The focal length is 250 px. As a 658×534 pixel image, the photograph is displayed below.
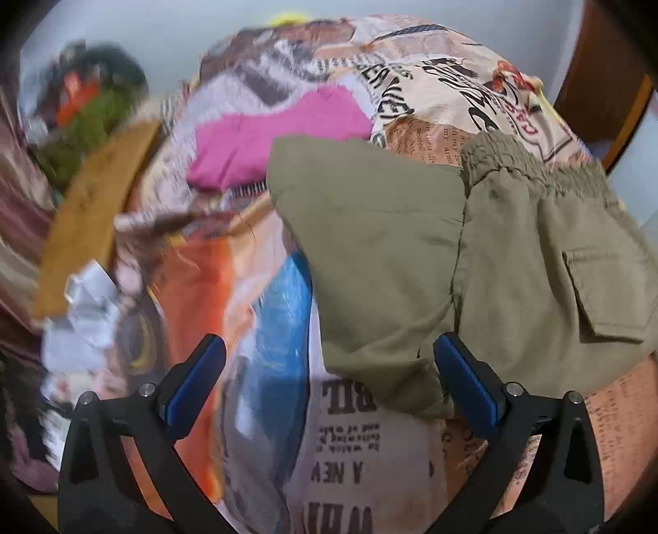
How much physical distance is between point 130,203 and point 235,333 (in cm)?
40.7

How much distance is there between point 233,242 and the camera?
0.241 m

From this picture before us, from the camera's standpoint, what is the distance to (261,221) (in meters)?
0.250

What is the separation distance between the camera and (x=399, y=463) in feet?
0.258

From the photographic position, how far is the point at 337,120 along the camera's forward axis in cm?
27.8

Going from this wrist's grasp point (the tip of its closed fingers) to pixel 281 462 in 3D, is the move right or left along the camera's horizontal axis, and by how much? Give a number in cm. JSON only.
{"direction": "left", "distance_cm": 2.2}

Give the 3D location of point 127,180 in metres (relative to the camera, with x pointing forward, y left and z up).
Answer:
(0.352, 0.393, 0.163)

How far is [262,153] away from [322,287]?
0.231 meters

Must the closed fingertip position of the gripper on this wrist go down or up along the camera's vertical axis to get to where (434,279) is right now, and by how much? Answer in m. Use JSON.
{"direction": "up", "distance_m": 0.027}

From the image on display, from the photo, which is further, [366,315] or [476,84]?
[476,84]

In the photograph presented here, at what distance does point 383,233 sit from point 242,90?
445 millimetres

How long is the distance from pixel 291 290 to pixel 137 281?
0.667 ft

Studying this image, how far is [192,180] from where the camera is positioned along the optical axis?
0.266 meters

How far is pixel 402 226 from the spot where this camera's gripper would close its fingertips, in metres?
0.069

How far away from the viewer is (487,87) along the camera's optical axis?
32.7 centimetres

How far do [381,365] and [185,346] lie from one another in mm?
159

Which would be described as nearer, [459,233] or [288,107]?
[459,233]

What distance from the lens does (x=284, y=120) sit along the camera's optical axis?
323mm

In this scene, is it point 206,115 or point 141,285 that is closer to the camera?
point 141,285

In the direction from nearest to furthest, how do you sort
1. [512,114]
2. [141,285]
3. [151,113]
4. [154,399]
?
[154,399], [141,285], [512,114], [151,113]

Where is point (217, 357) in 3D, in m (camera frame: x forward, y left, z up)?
(0.096, 0.049, -0.040)

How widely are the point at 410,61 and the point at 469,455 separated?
0.614m

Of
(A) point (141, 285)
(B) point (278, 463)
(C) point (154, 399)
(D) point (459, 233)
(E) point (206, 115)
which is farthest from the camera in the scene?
(E) point (206, 115)

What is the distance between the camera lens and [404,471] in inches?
2.93

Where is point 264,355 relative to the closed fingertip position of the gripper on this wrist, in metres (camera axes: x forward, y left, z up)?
(0.011, 0.039, -0.020)

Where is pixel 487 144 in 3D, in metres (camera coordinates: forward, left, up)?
(0.145, -0.117, 0.089)

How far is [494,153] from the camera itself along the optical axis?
139 millimetres
